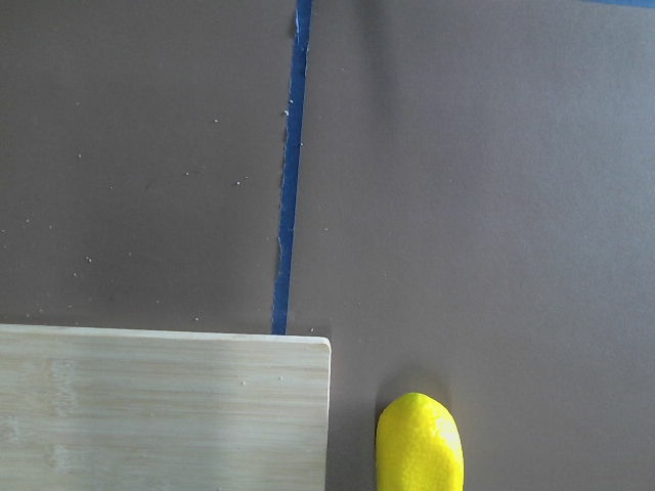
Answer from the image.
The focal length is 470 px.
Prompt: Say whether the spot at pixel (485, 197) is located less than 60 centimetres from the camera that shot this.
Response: Yes

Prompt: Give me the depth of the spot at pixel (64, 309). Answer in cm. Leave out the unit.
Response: 31.7

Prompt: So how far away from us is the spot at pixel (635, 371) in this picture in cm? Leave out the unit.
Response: 32.9

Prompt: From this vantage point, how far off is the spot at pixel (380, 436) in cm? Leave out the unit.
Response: 30.9

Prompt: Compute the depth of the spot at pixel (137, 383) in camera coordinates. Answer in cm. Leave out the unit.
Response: 30.6

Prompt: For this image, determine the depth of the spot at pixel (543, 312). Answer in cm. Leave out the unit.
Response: 32.5

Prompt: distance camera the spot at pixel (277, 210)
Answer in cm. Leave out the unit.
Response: 31.6

